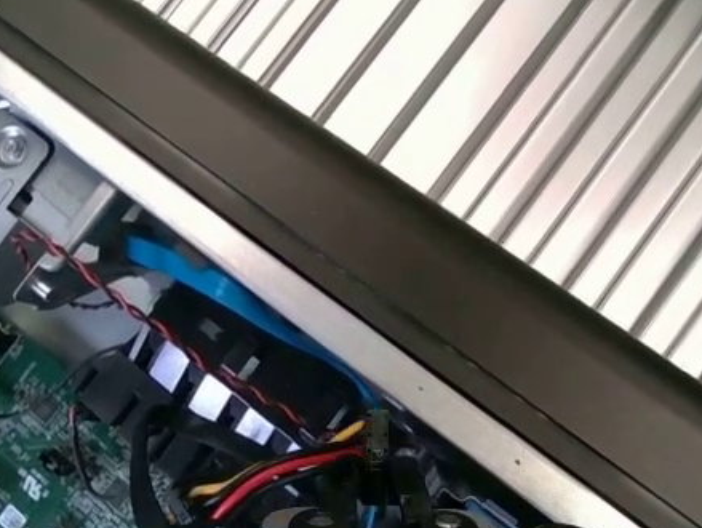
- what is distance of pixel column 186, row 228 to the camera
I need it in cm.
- 17.0 centimeters
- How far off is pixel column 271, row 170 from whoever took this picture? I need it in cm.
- 16.9 centimeters
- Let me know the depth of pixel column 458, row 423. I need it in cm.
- 15.2 centimeters
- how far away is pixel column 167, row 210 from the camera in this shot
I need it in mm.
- 172 millimeters
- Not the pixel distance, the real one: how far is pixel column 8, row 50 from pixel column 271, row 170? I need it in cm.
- 9.3 centimeters
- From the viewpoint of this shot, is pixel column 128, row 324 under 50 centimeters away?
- yes
